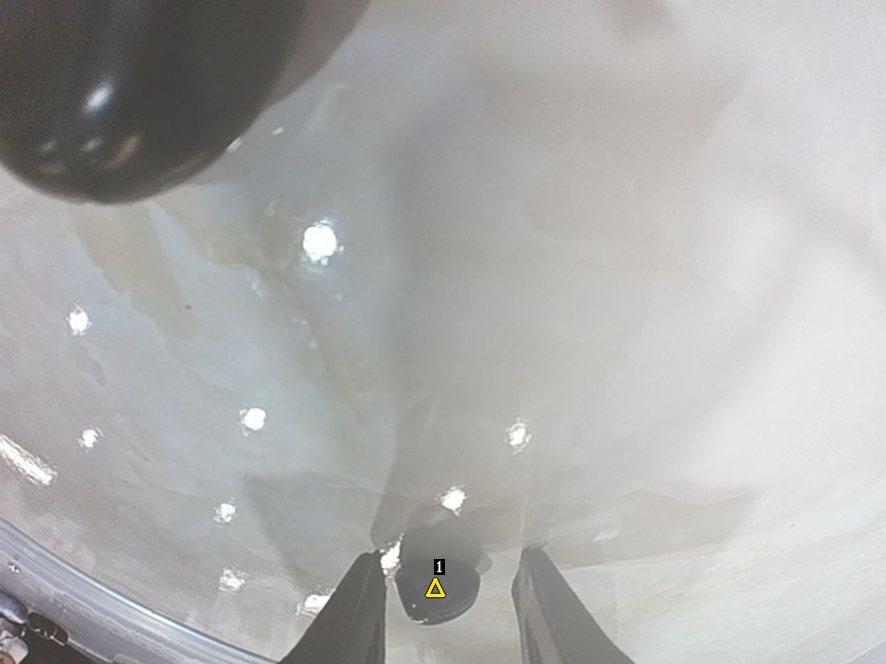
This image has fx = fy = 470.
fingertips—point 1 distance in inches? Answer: 0.2 inches
